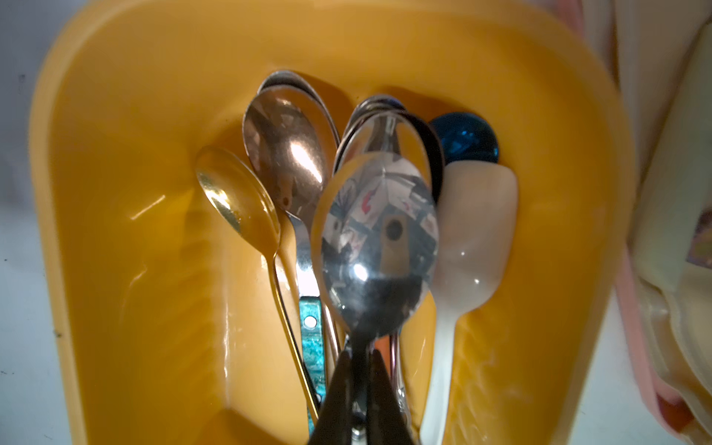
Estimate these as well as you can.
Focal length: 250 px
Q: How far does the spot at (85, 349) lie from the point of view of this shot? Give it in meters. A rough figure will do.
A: Looks like 0.09 meters.
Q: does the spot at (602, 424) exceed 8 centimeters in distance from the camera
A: Yes.
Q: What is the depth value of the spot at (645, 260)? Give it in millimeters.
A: Depth: 120 millimeters.
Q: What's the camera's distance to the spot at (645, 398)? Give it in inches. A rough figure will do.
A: 5 inches or so.
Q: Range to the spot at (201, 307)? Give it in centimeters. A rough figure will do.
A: It's about 13 centimeters away.
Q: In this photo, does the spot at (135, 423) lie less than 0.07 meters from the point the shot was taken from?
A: No.
